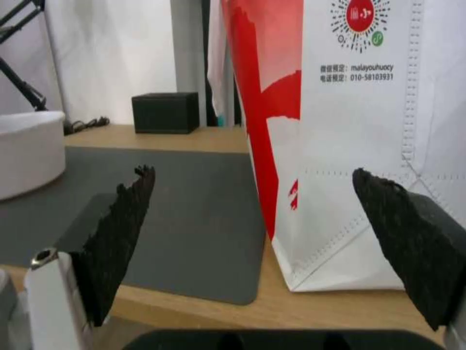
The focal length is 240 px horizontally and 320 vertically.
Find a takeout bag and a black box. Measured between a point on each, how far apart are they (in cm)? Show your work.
Takeout bag: pixel (352, 84), depth: about 21.1 cm
Black box: pixel (159, 113), depth: about 79.4 cm
Offset across the image: about 37.0 cm
Depth offset = 79.4 - 21.1 = 58.3 cm
Straight-line distance = sqrt(offset across the image^2 + depth offset^2) = sqrt(37.0^2 + 58.3^2) = 69.0 cm
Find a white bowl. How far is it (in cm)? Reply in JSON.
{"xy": [31, 136], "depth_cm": 42.4}
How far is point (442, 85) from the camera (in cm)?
20.2
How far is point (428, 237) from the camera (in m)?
0.080
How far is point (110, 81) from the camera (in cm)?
94.5
